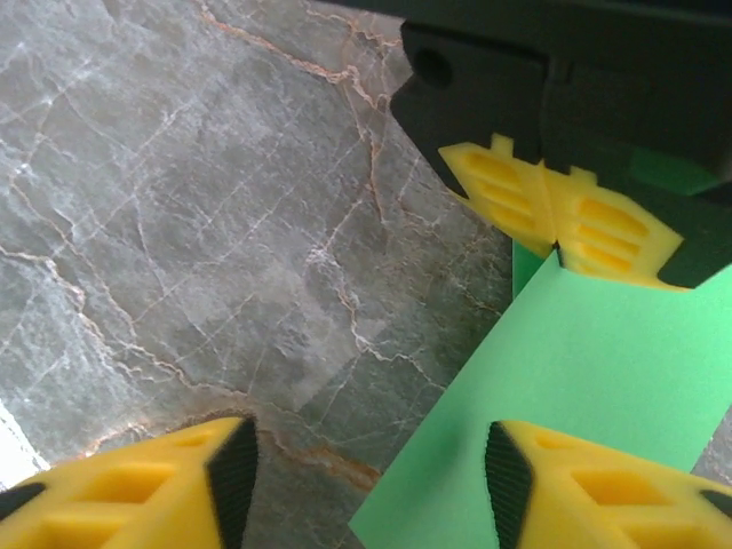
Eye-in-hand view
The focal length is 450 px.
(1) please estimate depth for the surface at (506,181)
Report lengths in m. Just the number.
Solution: 0.074
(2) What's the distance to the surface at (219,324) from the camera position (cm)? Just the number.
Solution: 10.8
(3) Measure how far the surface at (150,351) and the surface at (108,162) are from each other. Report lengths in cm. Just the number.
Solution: 4.7
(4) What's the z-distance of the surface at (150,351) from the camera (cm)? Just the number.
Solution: 10.3
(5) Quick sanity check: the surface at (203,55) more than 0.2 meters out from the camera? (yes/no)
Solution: No.
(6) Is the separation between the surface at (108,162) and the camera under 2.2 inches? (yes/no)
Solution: No.
